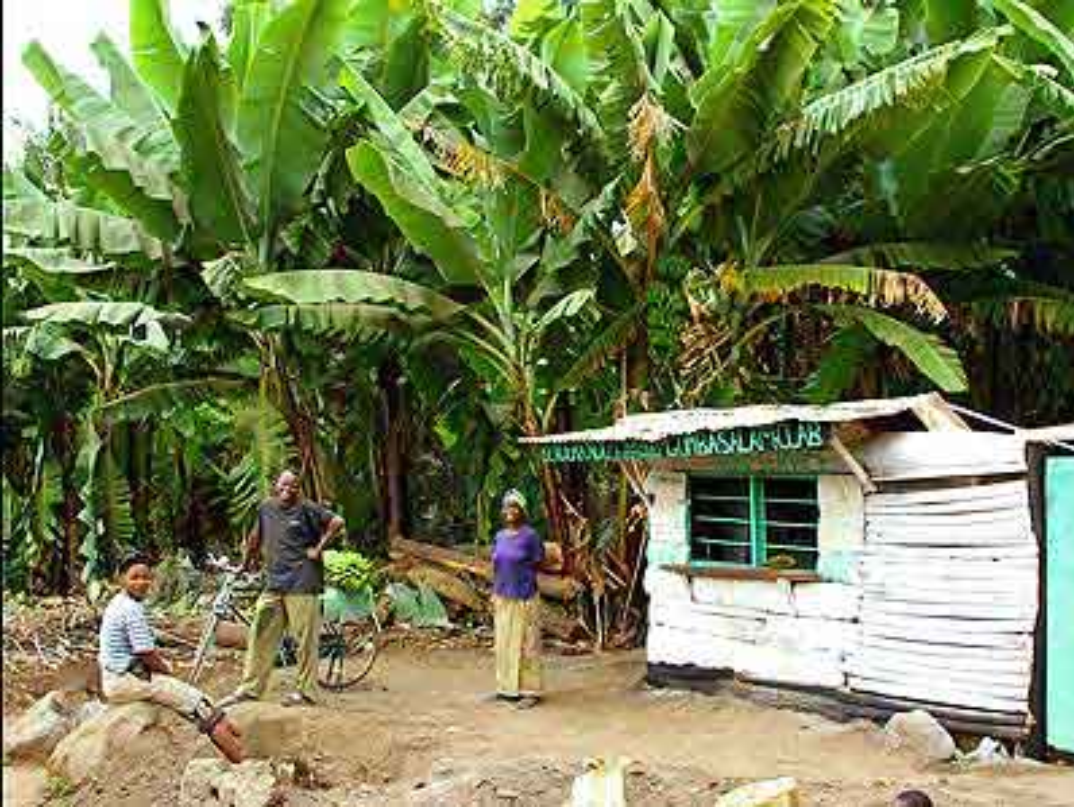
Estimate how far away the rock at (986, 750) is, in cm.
885.5
